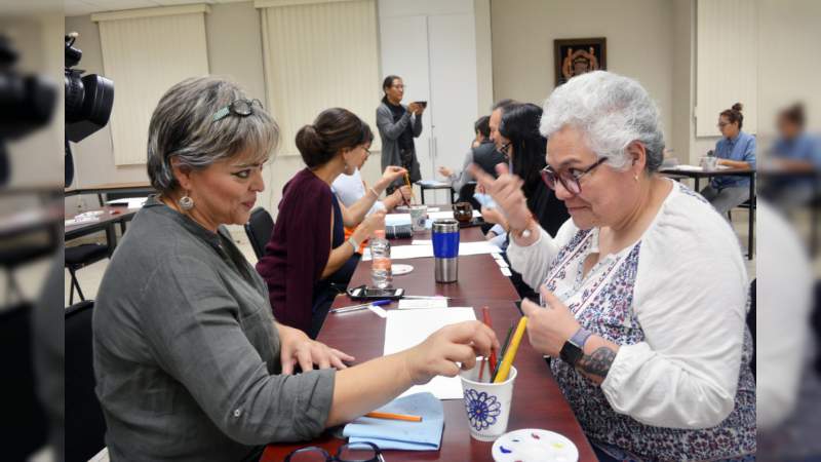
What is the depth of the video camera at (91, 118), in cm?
100.4
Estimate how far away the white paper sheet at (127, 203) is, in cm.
513.3
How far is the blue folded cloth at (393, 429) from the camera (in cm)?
98.0
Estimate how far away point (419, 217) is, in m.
2.977
